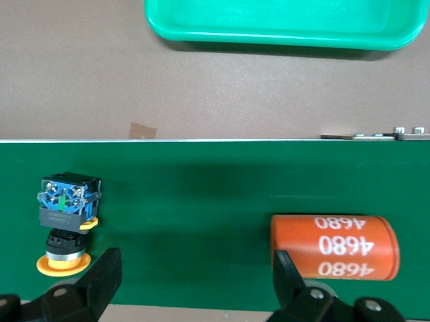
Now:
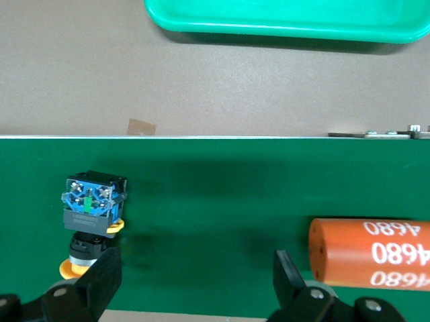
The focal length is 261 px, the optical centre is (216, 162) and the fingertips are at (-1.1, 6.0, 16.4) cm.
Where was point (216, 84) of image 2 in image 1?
[213, 90]
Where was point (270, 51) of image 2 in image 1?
[264, 58]
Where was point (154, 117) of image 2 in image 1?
[155, 121]
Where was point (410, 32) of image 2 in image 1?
[395, 39]
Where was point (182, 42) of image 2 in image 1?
[181, 50]
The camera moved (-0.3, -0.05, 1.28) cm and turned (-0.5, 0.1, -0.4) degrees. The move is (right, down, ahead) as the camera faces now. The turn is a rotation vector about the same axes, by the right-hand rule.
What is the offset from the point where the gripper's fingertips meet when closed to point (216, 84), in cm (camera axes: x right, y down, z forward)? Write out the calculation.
Same point in image 1: (213, 90)
Lens distortion: small
Without the rotation = (213, 90) rotated by (0.5, -0.1, 0.4) degrees = (213, 88)
Parallax in y = 88 - 84 = 4 px, too small to triangulate
Depth by eye ≈ 25.7 cm
Right of the camera = (x - centre x) · depth / focal length = (216 - 216) · 25.7 / 261 = 0.0 cm
Down from the camera = (y - centre y) · depth / focal length = (84 - 162) · 25.7 / 261 = -7.7 cm
Offset = (right, down, depth) - fingertips = (0.0, -7.7, 25.7) - (-1.1, 6.0, 16.4) = (1.1, -13.7, 9.3) cm
Between the fingers? no
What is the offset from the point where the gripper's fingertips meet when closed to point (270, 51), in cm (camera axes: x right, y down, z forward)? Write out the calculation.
Same point in image 1: (264, 58)
Lens distortion: small
Without the rotation = (264, 58) rotated by (0.5, -0.1, 0.4) degrees = (264, 56)
Parallax in x = 264 - 270 = -6 px, too small to triangulate
Depth by eye ≈ 24.8 cm
Right of the camera = (x - centre x) · depth / focal length = (270 - 216) · 24.8 / 261 = 5.1 cm
Down from the camera = (y - centre y) · depth / focal length = (51 - 162) · 24.8 / 261 = -10.5 cm
Offset = (right, down, depth) - fingertips = (5.1, -10.5, 24.8) - (-1.1, 6.0, 16.4) = (6.2, -16.5, 8.4) cm
Between the fingers? no
